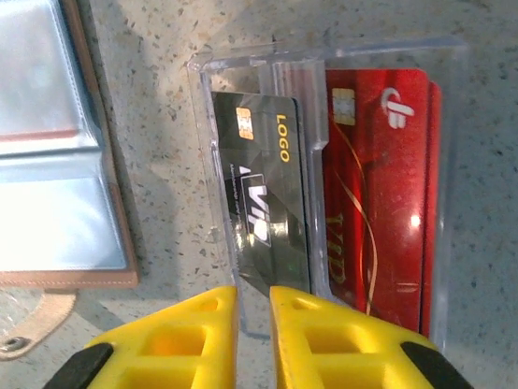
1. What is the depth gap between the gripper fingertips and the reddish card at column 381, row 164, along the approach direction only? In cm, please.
2.7
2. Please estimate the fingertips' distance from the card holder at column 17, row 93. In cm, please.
13.7
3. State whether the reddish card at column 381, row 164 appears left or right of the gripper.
right
